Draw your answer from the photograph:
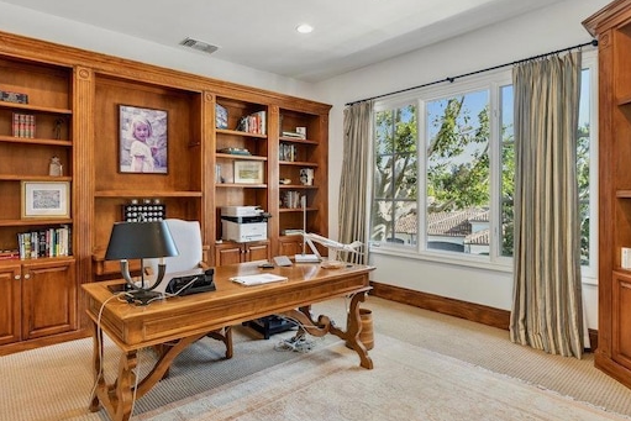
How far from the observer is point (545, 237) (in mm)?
3302

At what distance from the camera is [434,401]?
2.37m

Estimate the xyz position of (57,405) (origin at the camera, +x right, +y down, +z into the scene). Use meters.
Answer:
(-1.51, 1.14, 2.20)

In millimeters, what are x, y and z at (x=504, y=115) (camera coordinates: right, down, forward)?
(1766, -894, 3785)

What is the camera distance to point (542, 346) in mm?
3276

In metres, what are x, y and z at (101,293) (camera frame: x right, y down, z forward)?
(-1.16, 0.45, 2.04)

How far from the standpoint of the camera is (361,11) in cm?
344

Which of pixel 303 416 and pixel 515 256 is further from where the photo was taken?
pixel 515 256

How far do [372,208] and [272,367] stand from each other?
264 centimetres

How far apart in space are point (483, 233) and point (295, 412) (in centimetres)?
266

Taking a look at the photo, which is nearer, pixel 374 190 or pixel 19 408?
pixel 19 408

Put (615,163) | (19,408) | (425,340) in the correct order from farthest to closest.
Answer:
(425,340)
(615,163)
(19,408)

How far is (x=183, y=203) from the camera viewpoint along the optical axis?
167 inches

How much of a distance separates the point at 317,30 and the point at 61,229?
2.97 m

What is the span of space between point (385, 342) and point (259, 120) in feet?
9.37

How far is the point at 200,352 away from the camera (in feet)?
9.88

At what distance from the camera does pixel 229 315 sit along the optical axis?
6.82 ft

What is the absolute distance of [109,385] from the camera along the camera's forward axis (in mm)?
2151

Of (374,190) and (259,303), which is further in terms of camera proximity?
(374,190)

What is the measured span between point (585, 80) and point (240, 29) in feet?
9.89

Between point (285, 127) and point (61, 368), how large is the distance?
373 centimetres

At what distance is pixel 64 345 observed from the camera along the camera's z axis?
3115 mm

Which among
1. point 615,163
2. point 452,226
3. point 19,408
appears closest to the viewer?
point 19,408
